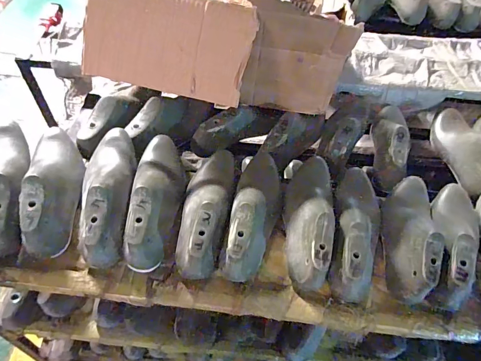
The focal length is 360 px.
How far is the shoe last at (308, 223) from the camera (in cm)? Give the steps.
Opposite edges: (304, 161), (314, 291)
Real span ≈ 20.3 cm
Span in the image = sqrt((314 - 304)^2 + (291 - 161)^2) = 130 px
Depth = focal length * real span / span in the image = 360 * 20.3 / 130 = 56.2 cm
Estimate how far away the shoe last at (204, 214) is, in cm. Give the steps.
Opposite edges: (220, 149), (188, 279)
Real span ≈ 20.7 cm
Span in the image = sqrt((220 - 188)^2 + (279 - 149)^2) = 134 px
Depth = focal length * real span / span in the image = 360 * 20.7 / 134 = 55.6 cm
